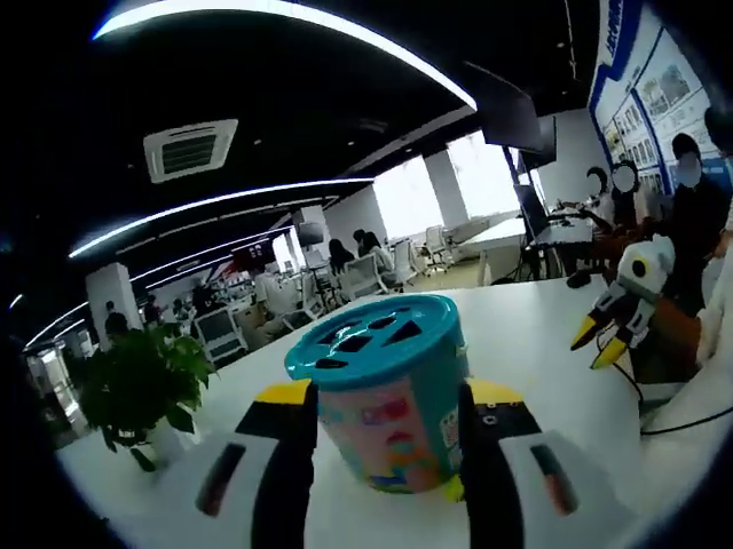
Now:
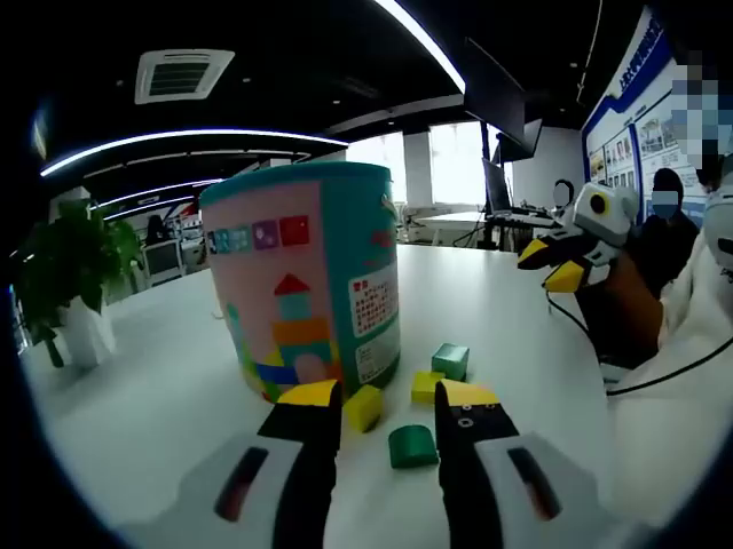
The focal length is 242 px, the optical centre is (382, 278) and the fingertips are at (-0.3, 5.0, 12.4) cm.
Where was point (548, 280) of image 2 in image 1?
[597, 359]
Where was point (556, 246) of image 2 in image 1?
[603, 317]
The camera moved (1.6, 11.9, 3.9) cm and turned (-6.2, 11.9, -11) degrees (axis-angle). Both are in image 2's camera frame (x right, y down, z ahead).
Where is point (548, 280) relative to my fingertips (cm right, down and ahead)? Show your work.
Match in image 1: (597, 359)
Lens distortion: too large to triangulate
Depth ≈ 19.6 cm
Right of the camera ≈ 16.2 cm
Down from the camera ≈ 0.2 cm
From the fingertips = (right, down, depth) − fingertips = (16.2, 0.2, 19.6) − (-0.3, 5.0, 12.4) = (16.5, -4.8, 7.2) cm
Is that point where the fingertips would close? no
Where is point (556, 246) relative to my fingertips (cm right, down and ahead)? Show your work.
Match in image 1: (603, 317)
Lens distortion: too large to triangulate
Depth ≈ 22.7 cm
Right of the camera ≈ 20.3 cm
Down from the camera ≈ -3.7 cm
From the fingertips = (right, down, depth) − fingertips = (20.3, -3.7, 22.7) − (-0.3, 5.0, 12.4) = (20.6, -8.7, 10.3) cm
Is that point where the fingertips would close? no
